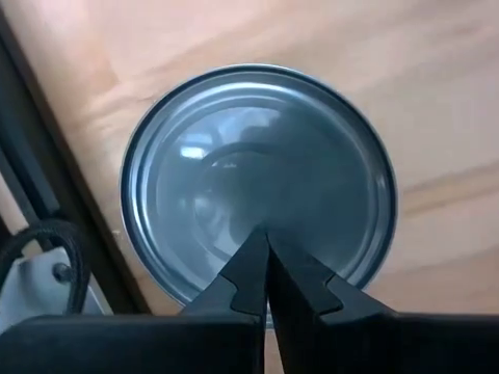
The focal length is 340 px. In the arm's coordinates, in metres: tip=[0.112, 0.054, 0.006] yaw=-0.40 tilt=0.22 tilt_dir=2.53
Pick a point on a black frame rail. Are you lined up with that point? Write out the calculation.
Black frame rail: pixel (0, 119)
Going straight down, the gripper lands at: (276, 225)
Offset right in the image ≈ -0.104 m
Offset up in the image ≈ 0.038 m
Image right, in the arm's axes = (cos(yaw), sin(yaw)) = (cos(-0.40), sin(-0.40)) = (0.921, -0.389)
Image up, in the arm's axes = (-sin(yaw), cos(yaw)) = (0.389, 0.921)
Move = offset right × image right + offset up × image up = -0.104 × (0.921, -0.389) + 0.038 × (0.389, 0.921) = (-0.081, 0.075) m
New position = tip + move = (0.112, 0.054) + (-0.081, 0.075) = (0.031, 0.129) m
Length of the move = √((-0.081)² + 0.075²) = 0.110 m
Lined up (within 0.02 m)? 0.110 ≥ 0.02, so no
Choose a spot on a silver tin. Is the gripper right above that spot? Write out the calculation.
Silver tin: pixel (258, 156)
Going straight down, the gripper lands at: (276, 225)
Offset right in the image ≈ -0.006 m
Offset up in the image ≈ 0.028 m
Image right, in the arm's axes = (cos(yaw), sin(yaw)) = (cos(-0.40), sin(-0.40)) = (0.921, -0.389)
Image up, in the arm's axes = (-sin(yaw), cos(yaw)) = (0.389, 0.921)
Move = offset right × image right + offset up × image up = -0.006 × (0.921, -0.389) + 0.028 × (0.389, 0.921) = (0.005, 0.028) m
New position = tip + move = (0.112, 0.054) + (0.005, 0.028) = (0.117, 0.082) m
Length of the move = √(0.005² + 0.028²) = 0.028 m
Lined up (within 0.02 m)? 0.028 ≥ 0.02, so no
